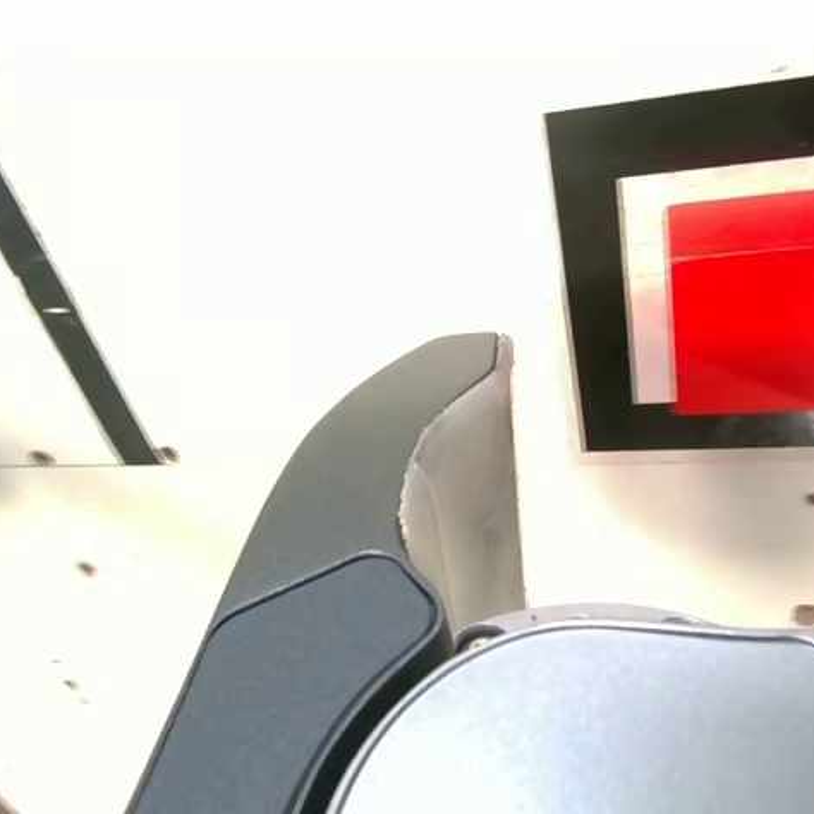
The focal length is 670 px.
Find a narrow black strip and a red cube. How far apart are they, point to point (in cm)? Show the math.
Narrow black strip: at (31, 265), depth: about 22.6 cm
Red cube: at (768, 272), depth: about 14.1 cm
Offset across the image: about 21.8 cm
Depth offset = 22.6 - 14.1 = 8.5 cm
Total distance = sqrt(offset across the image^2 + depth offset^2) = sqrt(21.8^2 + 8.5^2) = 23.4 cm
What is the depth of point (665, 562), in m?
0.245
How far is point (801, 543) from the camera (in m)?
0.229
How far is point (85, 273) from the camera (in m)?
0.224
